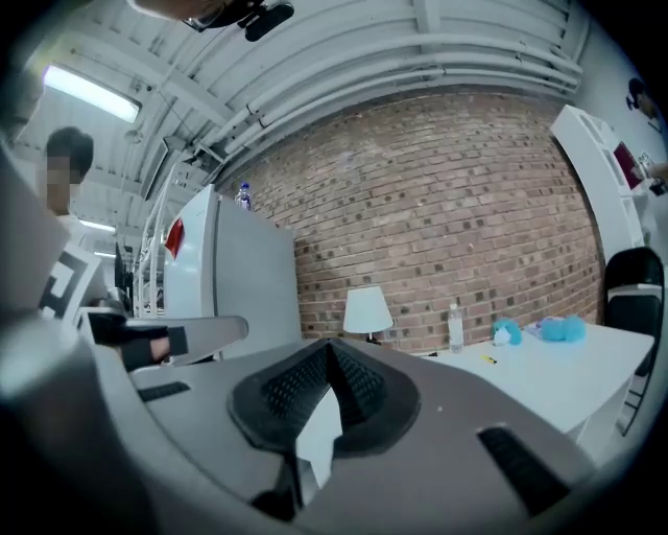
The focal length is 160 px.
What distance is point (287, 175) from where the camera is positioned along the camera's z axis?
1.11m

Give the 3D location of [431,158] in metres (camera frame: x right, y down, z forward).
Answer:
(0.564, -0.589, 0.712)

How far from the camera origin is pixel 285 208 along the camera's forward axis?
1.07 metres

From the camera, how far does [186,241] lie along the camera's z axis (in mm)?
456

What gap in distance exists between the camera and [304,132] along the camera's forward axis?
1117 mm

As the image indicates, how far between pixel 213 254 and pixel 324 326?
2.176 feet

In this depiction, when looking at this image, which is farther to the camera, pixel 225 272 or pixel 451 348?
pixel 451 348

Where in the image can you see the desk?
(564,367)

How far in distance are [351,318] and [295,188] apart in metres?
0.94

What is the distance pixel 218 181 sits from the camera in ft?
5.28

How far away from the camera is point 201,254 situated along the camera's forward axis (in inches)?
15.77

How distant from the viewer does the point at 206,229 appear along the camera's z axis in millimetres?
421

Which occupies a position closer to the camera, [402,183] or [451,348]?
[451,348]

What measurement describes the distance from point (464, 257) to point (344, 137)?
107.1cm

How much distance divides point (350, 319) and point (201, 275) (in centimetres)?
54.5

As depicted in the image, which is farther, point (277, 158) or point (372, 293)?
point (277, 158)

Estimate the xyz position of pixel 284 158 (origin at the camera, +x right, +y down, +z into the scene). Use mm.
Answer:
(-400, -872, 1156)

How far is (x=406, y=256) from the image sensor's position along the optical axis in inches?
28.79
